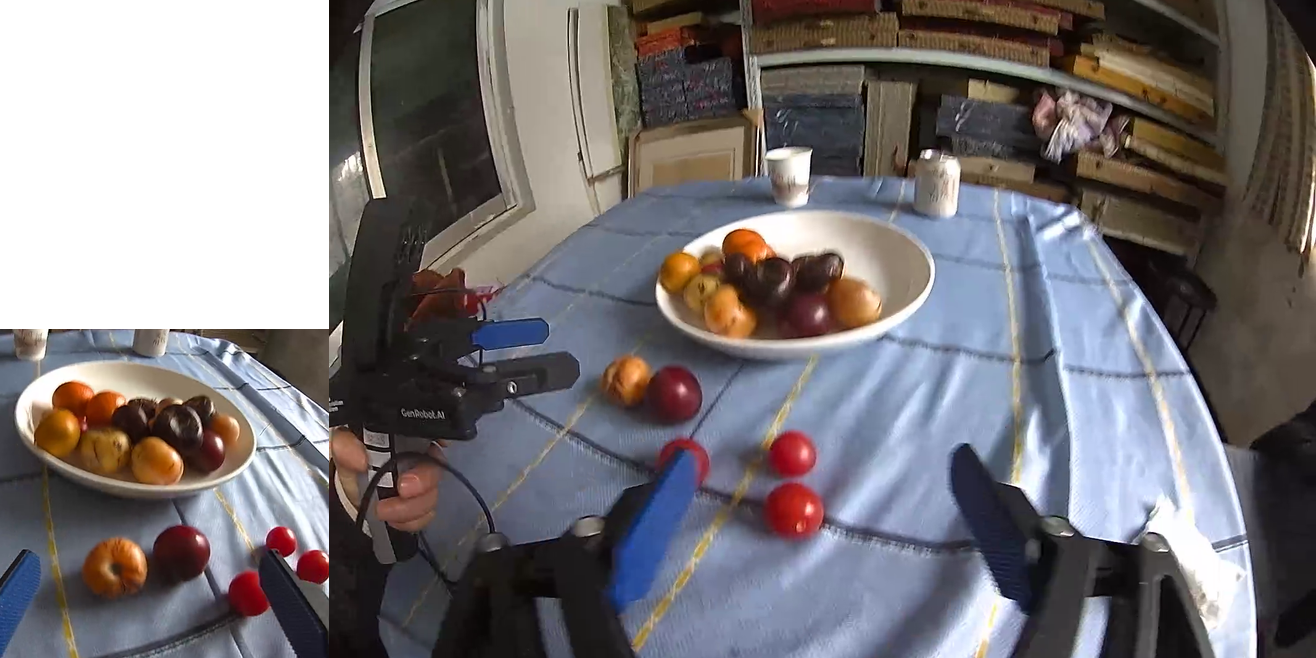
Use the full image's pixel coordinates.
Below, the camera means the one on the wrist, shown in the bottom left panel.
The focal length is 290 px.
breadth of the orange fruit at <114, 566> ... 4.1 cm
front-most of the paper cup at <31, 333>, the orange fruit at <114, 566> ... the orange fruit
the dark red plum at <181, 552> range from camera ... 17.8 cm
